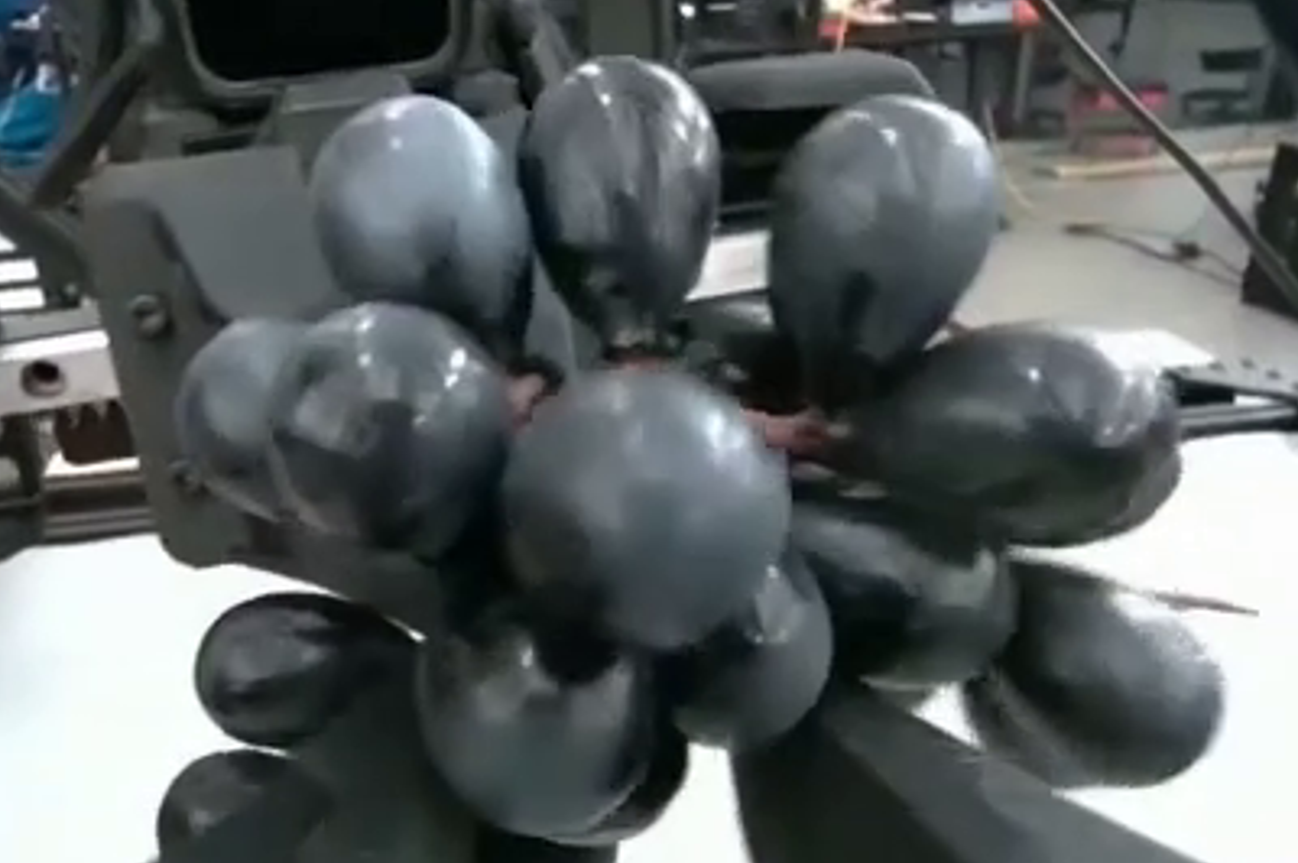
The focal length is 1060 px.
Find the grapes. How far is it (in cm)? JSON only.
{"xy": [627, 478], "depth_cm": 7.7}
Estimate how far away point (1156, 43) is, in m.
4.321
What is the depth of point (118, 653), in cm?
46.1
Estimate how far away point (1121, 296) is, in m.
3.208
